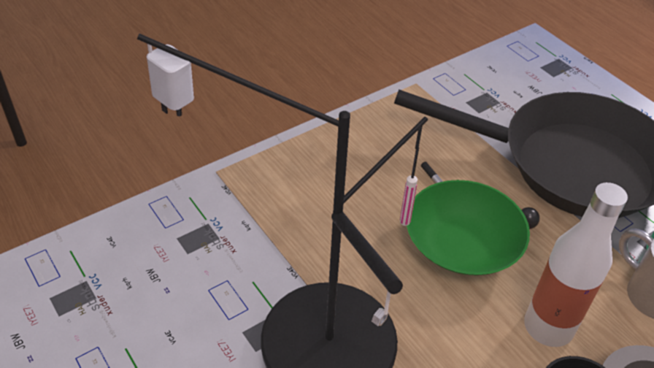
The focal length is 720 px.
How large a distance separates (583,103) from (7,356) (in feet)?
2.826

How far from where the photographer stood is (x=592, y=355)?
2.744 ft

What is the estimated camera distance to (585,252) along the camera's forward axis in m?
0.732

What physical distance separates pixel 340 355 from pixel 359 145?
358 millimetres

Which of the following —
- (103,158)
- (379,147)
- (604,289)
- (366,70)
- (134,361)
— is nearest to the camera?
(134,361)

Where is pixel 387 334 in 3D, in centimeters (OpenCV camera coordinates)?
(7.0, 17.3, 83.0)

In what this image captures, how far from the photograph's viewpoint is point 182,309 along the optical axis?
86.4cm

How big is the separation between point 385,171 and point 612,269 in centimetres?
32.7

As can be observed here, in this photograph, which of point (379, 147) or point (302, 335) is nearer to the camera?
point (302, 335)

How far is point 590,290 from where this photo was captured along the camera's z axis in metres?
0.762

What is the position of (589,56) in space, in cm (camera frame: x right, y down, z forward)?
(84.9, -41.2, 233.9)

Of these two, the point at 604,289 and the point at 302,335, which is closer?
the point at 302,335

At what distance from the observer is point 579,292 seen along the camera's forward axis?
0.763 m

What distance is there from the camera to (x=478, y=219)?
0.967 metres

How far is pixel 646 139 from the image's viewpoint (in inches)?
41.80

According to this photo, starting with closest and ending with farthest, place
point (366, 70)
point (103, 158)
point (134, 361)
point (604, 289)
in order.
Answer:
point (134, 361) < point (604, 289) < point (103, 158) < point (366, 70)

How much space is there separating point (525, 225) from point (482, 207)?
6.9 cm

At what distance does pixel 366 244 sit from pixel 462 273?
0.299 metres

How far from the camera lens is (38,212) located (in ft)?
5.934

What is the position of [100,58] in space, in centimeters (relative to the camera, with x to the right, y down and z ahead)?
(-70.4, -39.1, 224.7)

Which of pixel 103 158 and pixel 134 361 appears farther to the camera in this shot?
pixel 103 158

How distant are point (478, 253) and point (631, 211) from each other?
209 mm

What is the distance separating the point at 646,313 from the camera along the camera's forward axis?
34.46 inches
